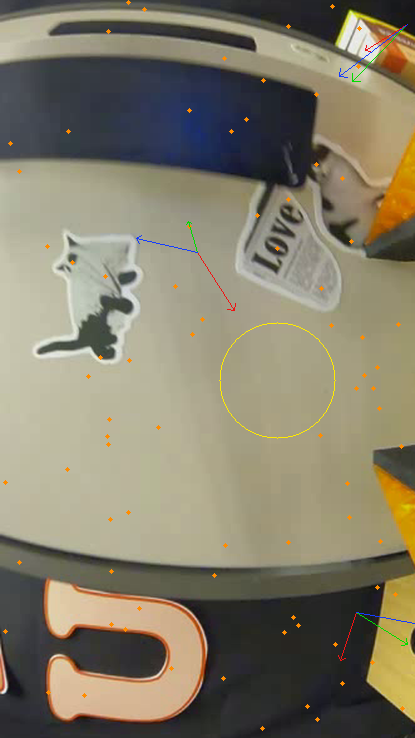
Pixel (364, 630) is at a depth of 66 cm.
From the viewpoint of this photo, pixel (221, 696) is 58 cm away.
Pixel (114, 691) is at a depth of 54 cm.
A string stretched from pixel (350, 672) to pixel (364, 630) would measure 11 cm.
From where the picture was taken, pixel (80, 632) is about 56 cm away.
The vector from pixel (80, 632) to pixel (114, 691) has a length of 15 cm.
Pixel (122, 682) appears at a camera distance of 55 cm.
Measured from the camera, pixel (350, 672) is 64 cm away.
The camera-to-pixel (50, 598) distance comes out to 56 cm.
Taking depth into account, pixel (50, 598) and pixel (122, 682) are 22 cm apart.
